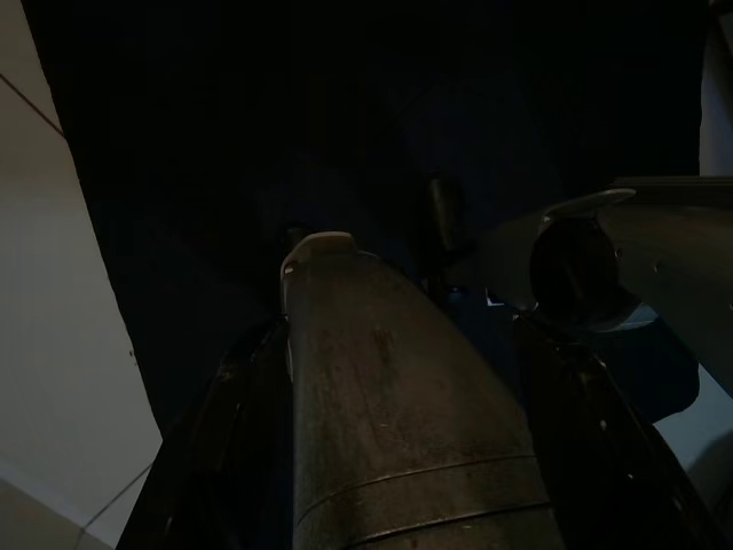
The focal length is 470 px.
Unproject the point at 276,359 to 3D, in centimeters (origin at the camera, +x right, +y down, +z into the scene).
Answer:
(-2.0, 1.8, 9.7)

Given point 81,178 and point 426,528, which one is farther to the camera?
point 81,178

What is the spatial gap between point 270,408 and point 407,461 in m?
0.039

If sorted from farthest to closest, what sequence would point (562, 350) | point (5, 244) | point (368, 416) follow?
point (5, 244) > point (368, 416) > point (562, 350)

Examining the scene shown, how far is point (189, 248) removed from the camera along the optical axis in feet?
1.855

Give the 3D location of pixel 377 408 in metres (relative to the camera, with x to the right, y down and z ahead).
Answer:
(0.001, 0.037, 0.125)

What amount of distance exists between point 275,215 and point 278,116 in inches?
4.77

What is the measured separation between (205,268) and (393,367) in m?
0.486

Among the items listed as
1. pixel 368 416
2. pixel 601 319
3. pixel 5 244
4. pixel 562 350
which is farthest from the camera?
pixel 5 244

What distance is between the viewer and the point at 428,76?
62.1 cm

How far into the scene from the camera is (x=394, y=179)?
0.624 metres

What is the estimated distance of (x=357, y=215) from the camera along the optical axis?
0.616 meters

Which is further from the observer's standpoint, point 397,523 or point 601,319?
point 601,319

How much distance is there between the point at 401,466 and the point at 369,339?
46 mm

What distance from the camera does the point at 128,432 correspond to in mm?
577

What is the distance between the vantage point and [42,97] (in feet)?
1.643

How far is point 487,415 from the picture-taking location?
0.125 m

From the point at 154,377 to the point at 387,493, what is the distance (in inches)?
21.76

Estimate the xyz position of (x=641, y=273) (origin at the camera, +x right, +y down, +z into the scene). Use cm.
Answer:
(14.6, 0.1, 25.3)

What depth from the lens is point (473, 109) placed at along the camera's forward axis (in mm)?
648

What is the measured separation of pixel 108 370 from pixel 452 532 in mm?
578

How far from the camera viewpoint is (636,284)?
0.847 ft

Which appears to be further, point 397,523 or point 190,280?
point 190,280
